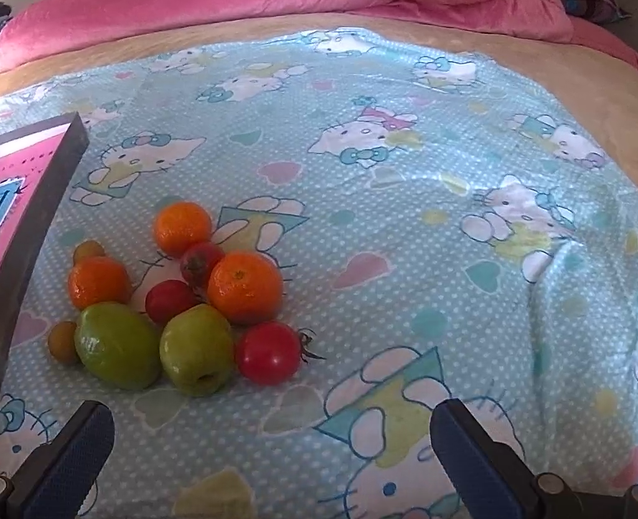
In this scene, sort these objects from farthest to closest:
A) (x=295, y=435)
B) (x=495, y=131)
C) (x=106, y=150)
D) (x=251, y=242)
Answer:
(x=495, y=131) > (x=106, y=150) > (x=251, y=242) > (x=295, y=435)

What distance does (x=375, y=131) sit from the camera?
0.342 metres

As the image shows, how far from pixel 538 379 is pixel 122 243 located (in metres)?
0.288

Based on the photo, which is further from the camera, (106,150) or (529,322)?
(106,150)

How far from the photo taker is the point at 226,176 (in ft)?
0.985

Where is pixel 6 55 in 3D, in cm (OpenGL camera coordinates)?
(-72.8, 52.8, -59.6)

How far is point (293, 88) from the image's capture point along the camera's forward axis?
0.406m

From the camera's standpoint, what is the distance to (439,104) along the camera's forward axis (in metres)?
0.389

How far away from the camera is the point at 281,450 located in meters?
0.159

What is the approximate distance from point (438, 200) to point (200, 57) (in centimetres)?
41.3

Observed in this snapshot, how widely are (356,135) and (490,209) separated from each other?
0.445ft

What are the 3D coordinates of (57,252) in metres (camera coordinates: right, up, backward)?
(-0.197, 0.009, -0.242)

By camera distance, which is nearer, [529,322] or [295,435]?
[295,435]

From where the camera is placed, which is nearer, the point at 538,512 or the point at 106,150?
the point at 538,512

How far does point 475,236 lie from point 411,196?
0.059m

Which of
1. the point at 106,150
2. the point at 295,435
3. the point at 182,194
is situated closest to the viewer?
the point at 295,435

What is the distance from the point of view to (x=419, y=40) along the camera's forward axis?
1.879 ft

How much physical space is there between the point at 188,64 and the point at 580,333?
547mm

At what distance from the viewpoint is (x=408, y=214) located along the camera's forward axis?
0.875ft

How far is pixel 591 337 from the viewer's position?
0.200 m

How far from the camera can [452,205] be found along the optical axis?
0.903ft

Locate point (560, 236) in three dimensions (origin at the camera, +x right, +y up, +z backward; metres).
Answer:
(0.196, 0.023, -0.265)

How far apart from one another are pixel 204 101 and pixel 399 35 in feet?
1.300
